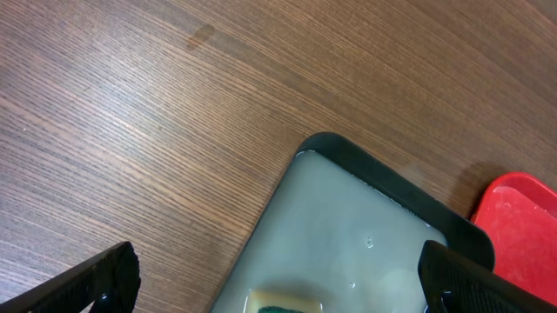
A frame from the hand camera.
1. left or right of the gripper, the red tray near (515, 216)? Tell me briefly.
Right, that's it.
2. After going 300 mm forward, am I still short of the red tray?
No.
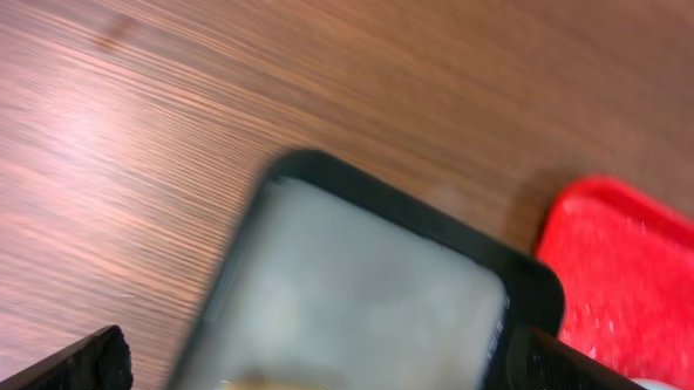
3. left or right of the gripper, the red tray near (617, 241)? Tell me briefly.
Right, that's it.
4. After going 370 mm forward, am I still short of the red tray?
No.
